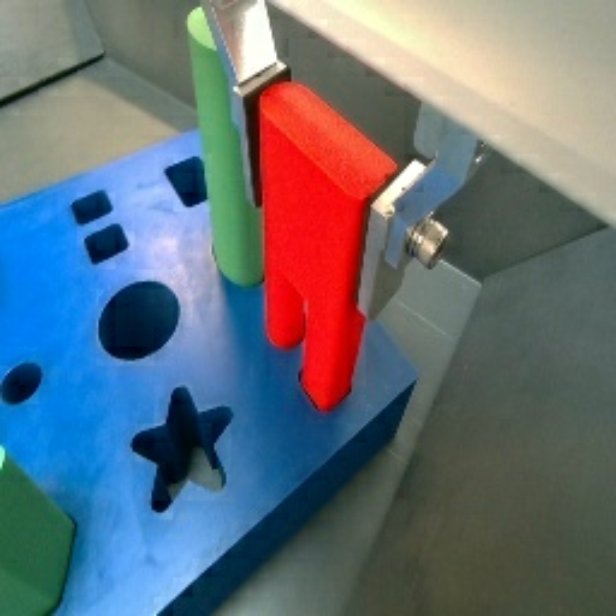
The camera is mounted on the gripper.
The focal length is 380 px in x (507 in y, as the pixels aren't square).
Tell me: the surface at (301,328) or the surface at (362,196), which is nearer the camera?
The surface at (362,196).
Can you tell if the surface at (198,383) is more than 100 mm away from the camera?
Yes.
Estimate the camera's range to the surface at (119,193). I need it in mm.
261 mm.
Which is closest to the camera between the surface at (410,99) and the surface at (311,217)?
The surface at (311,217).
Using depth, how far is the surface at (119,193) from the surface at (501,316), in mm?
270 mm.
